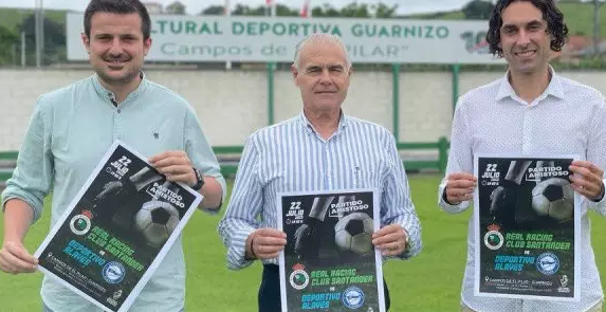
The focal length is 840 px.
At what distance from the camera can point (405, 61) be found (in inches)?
853

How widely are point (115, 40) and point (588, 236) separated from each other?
193cm

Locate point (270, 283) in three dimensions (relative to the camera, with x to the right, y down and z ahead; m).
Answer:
(-0.13, 0.49, 3.21)

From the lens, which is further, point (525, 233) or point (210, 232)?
point (210, 232)

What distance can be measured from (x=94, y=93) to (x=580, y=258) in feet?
6.21

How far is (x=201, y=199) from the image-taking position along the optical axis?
299cm

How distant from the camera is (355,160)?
3.14 meters

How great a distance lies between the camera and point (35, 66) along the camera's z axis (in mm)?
21130

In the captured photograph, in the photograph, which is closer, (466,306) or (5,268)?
(5,268)

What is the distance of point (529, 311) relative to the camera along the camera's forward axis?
3.22m

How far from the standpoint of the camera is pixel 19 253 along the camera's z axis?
2.82 metres

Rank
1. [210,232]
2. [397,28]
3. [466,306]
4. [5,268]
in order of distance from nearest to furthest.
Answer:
1. [5,268]
2. [466,306]
3. [210,232]
4. [397,28]

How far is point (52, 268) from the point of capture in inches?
115

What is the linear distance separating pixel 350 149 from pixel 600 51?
123 feet

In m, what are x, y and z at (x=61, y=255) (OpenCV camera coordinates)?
(-0.85, 0.35, 2.95)

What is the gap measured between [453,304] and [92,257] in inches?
179

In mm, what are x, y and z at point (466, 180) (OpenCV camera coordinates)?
(611, 91, 3120)

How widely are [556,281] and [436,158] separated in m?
18.0

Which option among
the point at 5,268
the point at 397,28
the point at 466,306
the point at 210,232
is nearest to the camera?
the point at 5,268

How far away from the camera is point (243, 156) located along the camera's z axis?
3219mm

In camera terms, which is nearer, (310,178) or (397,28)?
(310,178)

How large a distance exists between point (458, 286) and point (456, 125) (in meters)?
4.51

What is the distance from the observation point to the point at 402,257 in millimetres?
3179
